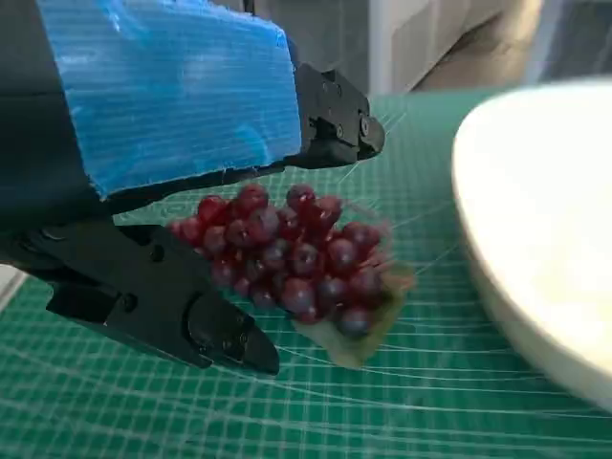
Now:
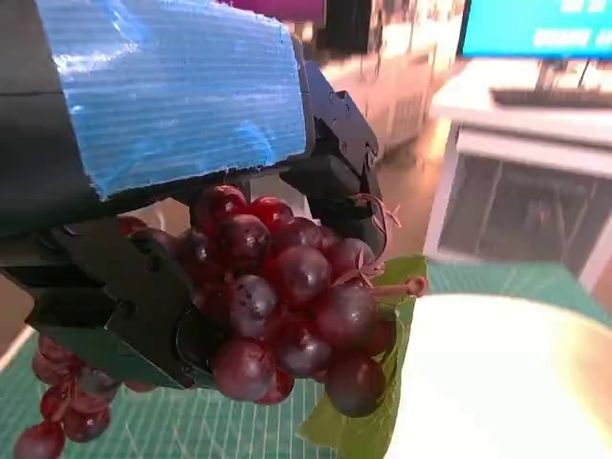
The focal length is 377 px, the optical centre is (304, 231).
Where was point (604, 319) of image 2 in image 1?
out of view
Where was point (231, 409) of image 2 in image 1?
hidden
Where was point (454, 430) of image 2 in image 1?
[580, 232]
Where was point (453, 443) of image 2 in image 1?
[580, 243]
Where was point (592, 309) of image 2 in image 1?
out of view
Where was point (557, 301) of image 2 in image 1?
out of view
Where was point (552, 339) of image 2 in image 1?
out of view
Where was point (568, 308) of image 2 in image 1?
out of view
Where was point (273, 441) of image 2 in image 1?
hidden
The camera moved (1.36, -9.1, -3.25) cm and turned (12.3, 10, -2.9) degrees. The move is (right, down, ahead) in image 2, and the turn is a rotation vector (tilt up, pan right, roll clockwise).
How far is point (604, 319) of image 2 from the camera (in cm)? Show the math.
In image 1: out of view, so can't triangulate
Estimated depth ≈ 38.7 cm
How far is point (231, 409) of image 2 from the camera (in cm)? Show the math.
In image 1: hidden, so can't triangulate
Estimated depth ≈ 29.0 cm
